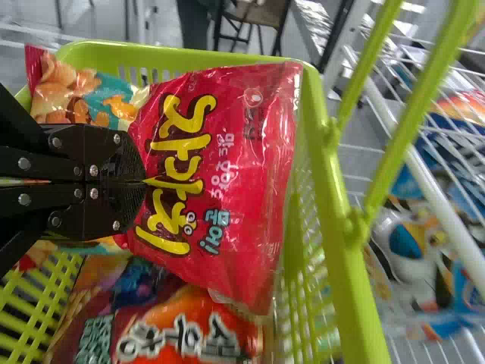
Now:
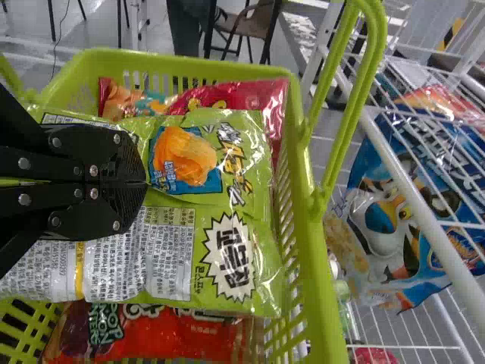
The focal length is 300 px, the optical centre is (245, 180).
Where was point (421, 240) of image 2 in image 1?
[455, 271]
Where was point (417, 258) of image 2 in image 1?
[449, 292]
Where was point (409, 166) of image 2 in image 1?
[441, 185]
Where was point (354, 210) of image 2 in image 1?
[376, 230]
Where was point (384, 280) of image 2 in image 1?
[409, 311]
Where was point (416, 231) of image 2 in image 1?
[449, 261]
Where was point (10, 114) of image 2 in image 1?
on the gripper
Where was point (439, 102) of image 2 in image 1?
[481, 113]
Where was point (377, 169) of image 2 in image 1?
[405, 185]
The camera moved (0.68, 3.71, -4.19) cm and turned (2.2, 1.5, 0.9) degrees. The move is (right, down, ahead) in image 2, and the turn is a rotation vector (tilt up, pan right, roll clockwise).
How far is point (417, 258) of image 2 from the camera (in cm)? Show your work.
Same point in image 1: (449, 292)
Lens distortion: small
Corrected for the turn = (449, 292) rotated by (-2.2, -1.5, -0.9) degrees = (442, 300)
Parallax in y = 300 - 258 = 42 px
Pixels from centre = 300 - 180 = 120 px
Depth = (focal length * move down - pixels from centre * move ahead) / parallax = (300 * 3.71 - 120 * (-4.19)) / 42 = (1113 - (-502.8)) / 42 = 1615.8 / 42 = 38.5 cm
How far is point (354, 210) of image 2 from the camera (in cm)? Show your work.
Same point in image 1: (376, 230)
Lens distortion: small
Corrected for the turn = (376, 230) rotated by (-2.2, -1.5, -0.9) degrees = (368, 239)
Parallax in y = 239 - 210 = 29 px
Pixels from centre = 239 - 180 = 59 px
Depth = (focal length * move down - pixels from centre * move ahead) / parallax = (300 * 3.71 - 59 * (-4.19)) / 29 = (1113 - (-247.21)) / 29 = 1360.21 / 29 = 46.9 cm
